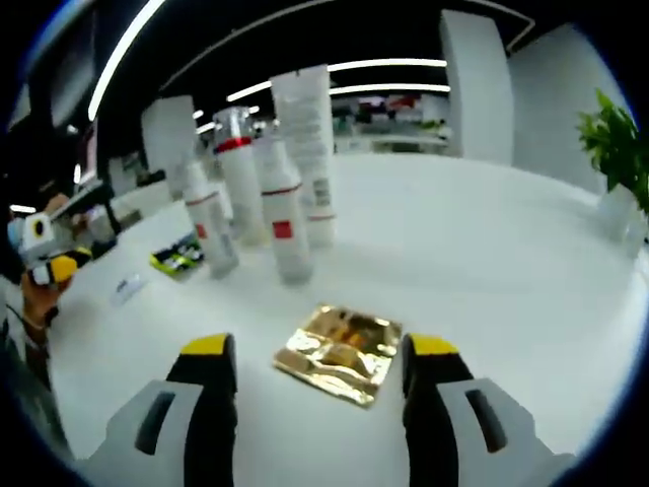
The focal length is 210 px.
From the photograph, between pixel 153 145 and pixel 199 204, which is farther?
pixel 153 145

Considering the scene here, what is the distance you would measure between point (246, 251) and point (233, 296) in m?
0.081

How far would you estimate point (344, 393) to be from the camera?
97 mm

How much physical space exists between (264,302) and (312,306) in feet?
0.138

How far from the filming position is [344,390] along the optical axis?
0.099 metres

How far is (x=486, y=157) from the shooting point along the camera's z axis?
181.0 centimetres

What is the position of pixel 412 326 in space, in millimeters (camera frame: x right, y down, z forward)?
(63, 56, 132)

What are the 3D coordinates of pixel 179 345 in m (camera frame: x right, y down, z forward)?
(-0.113, 0.081, 0.132)

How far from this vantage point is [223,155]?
0.209 m

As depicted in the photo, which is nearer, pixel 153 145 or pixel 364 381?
pixel 364 381

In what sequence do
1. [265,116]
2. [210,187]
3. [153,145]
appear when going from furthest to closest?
[265,116]
[153,145]
[210,187]

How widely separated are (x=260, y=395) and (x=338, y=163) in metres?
0.727

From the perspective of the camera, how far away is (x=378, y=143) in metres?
2.193

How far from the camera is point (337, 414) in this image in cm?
8.8

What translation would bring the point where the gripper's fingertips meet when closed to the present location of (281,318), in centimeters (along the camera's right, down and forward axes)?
(-4.1, 0.0, 2.7)

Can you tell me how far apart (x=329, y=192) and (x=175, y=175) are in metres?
4.457

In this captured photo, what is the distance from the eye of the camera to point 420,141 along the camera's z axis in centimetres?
200.6

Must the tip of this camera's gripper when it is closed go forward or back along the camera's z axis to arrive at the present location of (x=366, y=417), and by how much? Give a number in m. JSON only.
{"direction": "back", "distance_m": 0.044}

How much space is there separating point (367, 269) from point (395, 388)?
4.50 inches

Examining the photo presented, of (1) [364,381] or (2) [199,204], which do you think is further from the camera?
(2) [199,204]

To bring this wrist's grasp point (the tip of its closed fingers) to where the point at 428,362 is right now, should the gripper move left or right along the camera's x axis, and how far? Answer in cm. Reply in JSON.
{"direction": "right", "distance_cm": 3.6}

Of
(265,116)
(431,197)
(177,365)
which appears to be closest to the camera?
(177,365)

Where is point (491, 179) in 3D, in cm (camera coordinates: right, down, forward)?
(47.9, -18.6, 44.6)

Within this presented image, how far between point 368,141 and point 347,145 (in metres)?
0.247

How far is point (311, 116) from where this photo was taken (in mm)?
172

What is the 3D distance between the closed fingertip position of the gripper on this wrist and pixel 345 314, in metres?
0.024

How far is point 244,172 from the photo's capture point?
22.1 cm
